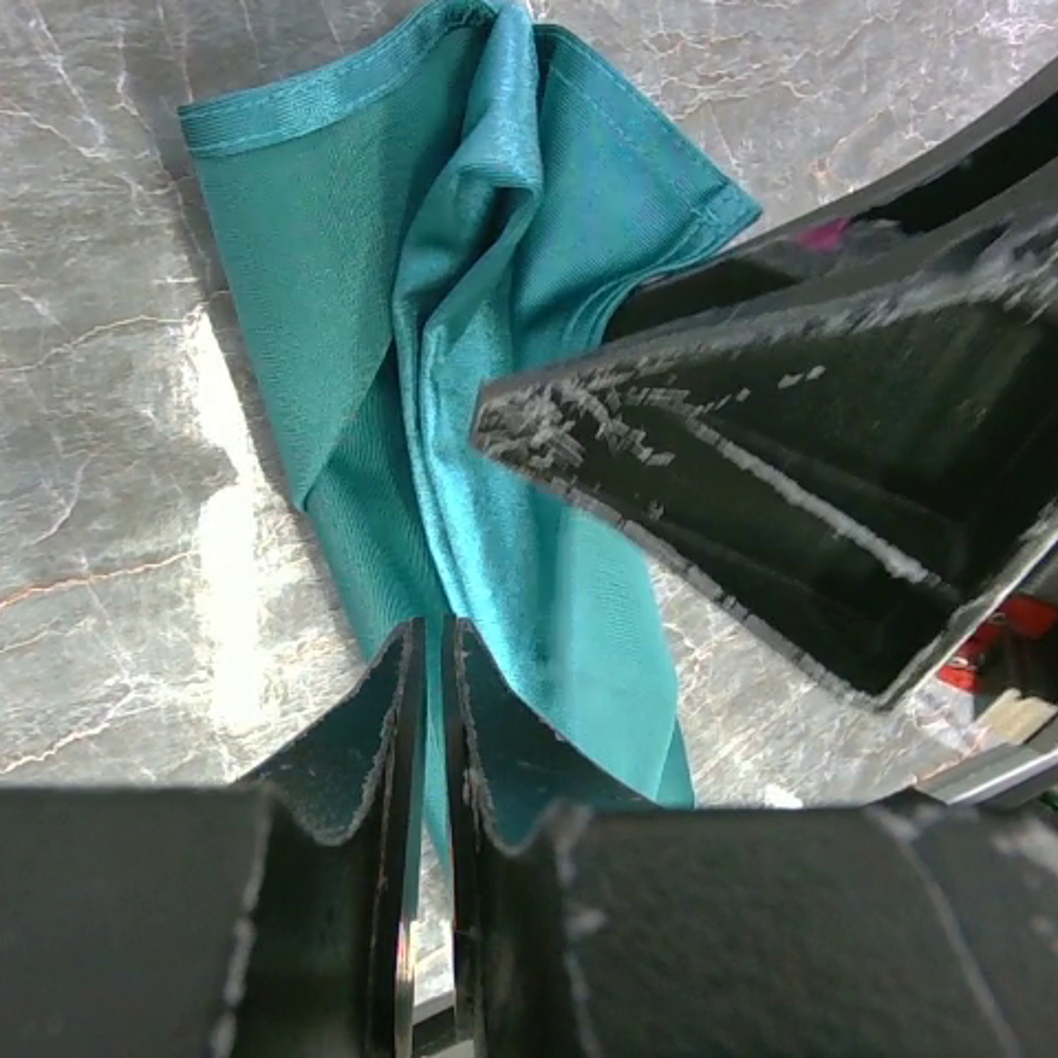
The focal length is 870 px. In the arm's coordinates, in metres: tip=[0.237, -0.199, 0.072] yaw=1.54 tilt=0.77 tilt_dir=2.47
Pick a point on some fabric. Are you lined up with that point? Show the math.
Fabric: pixel (441, 208)
Spot straight below the gripper: (297, 544)
Error right in the image ~ 0.023 m
Error up in the image ~ 0.074 m
Image right, in the arm's axes = (cos(yaw), sin(yaw)) = (cos(1.54), sin(1.54)) = (0.031, 1.000)
Image up, in the arm's axes = (-sin(yaw), cos(yaw)) = (-1.000, 0.031)
Move = error right * image right + error up * image up = 0.023 * (0.031, 1.000) + 0.074 * (-1.000, 0.031) = (-0.073, 0.025) m
Goal = tip + move = (0.237, -0.199) + (-0.073, 0.025) = (0.164, -0.174) m
Length of the move = sqrt((-0.073)**2 + 0.025**2) = 0.077 m
Lined up (within 0.02 m)? 0.077 >= 0.02, so no
